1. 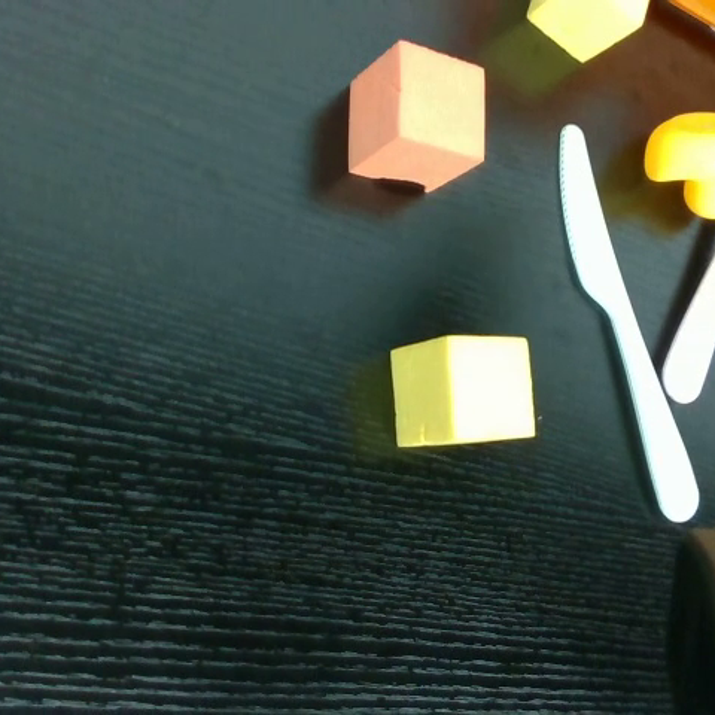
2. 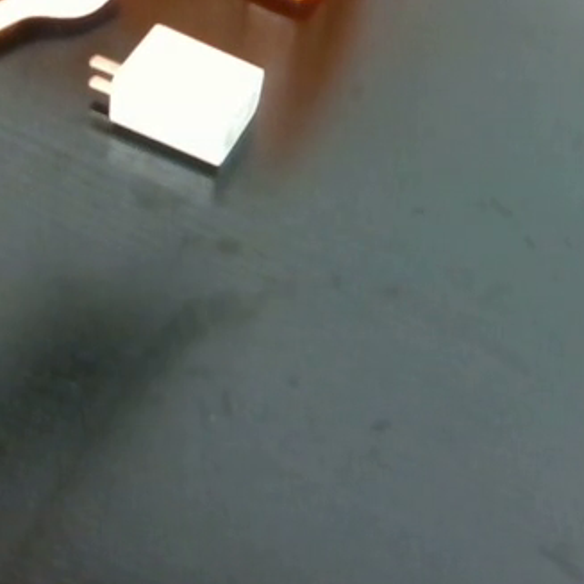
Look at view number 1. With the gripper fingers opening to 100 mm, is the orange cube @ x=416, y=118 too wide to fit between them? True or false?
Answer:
False.
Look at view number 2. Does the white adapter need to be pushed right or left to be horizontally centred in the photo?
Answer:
Right.
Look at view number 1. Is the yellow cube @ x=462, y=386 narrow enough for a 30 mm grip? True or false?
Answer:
False.
